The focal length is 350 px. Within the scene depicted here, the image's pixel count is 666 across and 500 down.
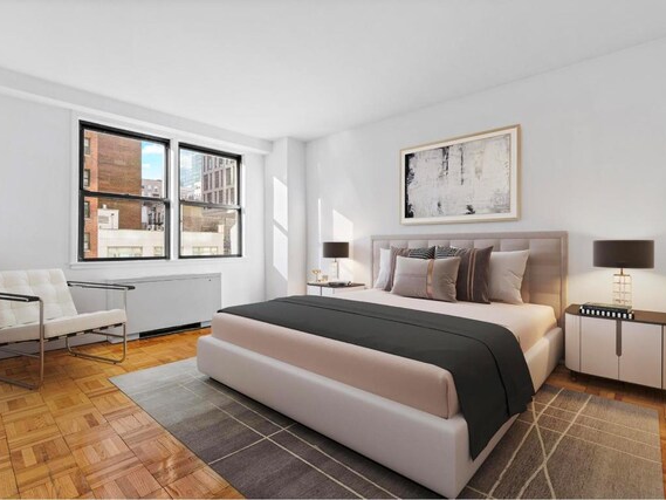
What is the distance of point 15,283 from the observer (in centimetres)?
339

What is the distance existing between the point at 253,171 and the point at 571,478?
5324 mm

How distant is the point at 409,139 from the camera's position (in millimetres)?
4382

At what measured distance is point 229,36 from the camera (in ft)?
9.37

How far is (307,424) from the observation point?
83.8 inches

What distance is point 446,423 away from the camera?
1.54 metres

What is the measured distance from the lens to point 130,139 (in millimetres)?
4612

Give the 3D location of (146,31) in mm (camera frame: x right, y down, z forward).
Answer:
(-1442, -1699, 2799)

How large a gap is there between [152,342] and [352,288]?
2.48 metres

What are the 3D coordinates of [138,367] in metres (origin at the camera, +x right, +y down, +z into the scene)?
(-1.81, 1.09, 3.37)

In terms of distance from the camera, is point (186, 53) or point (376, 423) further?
point (186, 53)

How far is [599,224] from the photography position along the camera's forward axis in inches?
121

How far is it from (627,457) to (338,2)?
325 cm

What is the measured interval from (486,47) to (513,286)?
208 cm

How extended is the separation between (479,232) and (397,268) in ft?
3.27

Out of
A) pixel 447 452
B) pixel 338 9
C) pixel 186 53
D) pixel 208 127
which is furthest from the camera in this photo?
pixel 208 127

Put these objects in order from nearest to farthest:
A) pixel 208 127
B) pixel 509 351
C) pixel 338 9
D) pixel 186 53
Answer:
pixel 509 351, pixel 338 9, pixel 186 53, pixel 208 127

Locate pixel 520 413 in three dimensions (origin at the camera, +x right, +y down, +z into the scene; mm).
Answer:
(1147, 1003, 2134)

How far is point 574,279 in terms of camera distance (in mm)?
3202

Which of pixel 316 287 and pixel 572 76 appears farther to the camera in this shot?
pixel 316 287

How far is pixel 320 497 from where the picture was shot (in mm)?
1590

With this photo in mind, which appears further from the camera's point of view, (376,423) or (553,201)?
(553,201)

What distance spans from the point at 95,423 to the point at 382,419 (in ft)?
6.16
